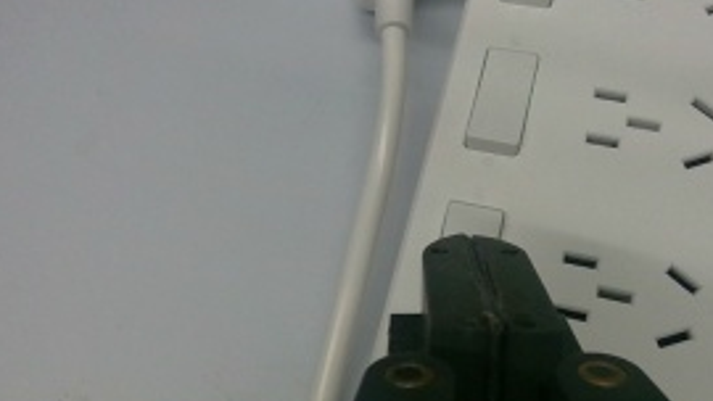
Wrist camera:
How wide must the gripper open to fit around the switch near [495, 127]? I need it in metres. -> 0.013 m
